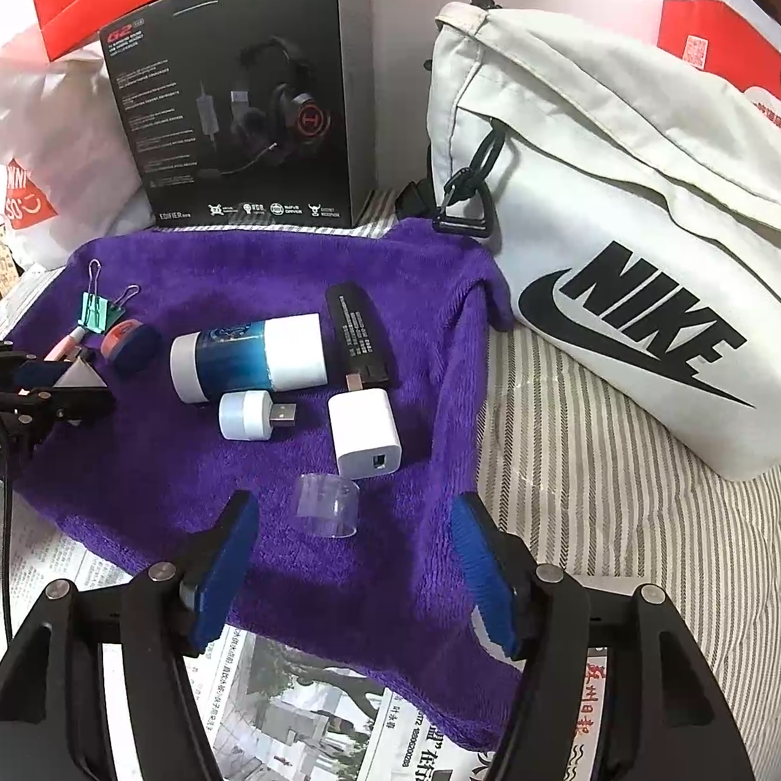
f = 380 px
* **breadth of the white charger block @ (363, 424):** 2.5 cm.
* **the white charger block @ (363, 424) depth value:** 14.9 cm.
